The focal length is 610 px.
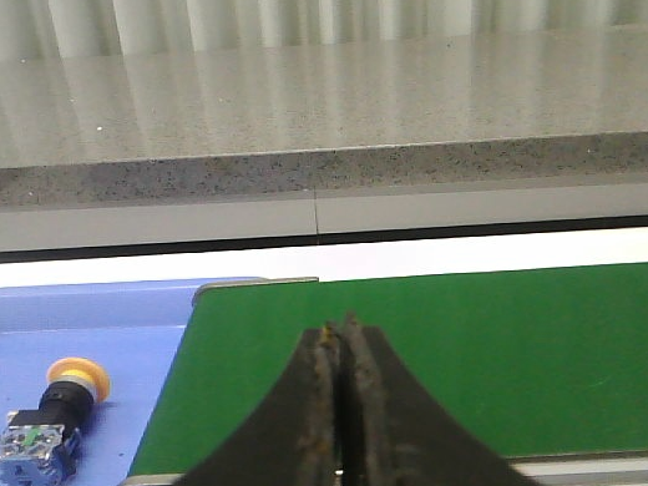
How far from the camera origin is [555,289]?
35.6 centimetres

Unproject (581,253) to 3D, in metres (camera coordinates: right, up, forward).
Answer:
(0.223, -0.009, 0.527)

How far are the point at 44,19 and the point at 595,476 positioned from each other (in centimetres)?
107.8

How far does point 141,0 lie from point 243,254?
62.8 cm

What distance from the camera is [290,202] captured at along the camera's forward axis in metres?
0.57

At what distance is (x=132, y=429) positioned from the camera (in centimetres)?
38.0

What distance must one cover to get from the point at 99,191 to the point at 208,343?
0.937ft

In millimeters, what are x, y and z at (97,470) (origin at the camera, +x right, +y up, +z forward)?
(-127, -128, 353)

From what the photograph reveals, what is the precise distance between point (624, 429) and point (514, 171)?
32.6 centimetres

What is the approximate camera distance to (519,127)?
555 millimetres

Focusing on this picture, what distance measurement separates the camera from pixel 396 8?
1.01 metres

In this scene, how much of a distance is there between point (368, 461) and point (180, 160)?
49.7cm

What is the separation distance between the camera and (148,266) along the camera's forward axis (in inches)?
22.54

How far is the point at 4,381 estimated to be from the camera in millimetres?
429

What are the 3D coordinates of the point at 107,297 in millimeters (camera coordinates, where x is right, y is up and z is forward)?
(-164, -41, 472)

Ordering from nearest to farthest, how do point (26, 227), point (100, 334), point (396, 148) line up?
1. point (100, 334)
2. point (396, 148)
3. point (26, 227)

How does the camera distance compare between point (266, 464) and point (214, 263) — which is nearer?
point (266, 464)

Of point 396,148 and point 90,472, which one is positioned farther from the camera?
point 396,148

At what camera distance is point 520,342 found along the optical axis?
0.32 m

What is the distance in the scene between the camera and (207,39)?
1.04 meters

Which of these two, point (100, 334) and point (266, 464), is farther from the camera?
point (100, 334)

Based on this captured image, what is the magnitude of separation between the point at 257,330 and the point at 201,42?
817mm

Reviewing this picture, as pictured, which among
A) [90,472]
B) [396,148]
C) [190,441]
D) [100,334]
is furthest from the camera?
[396,148]
